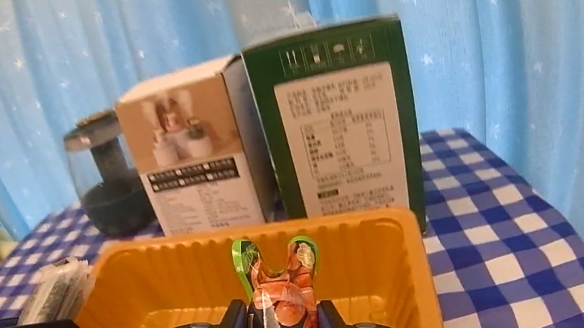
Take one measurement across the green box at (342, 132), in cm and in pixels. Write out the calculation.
Real size ≈ 12.4 cm
Edges: (268, 145), (416, 120)
Size in the image = √((416 - 268)² + (145 - 120)²) = 150 px
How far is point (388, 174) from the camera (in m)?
0.318
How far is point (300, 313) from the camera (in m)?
0.127
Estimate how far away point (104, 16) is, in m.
0.628
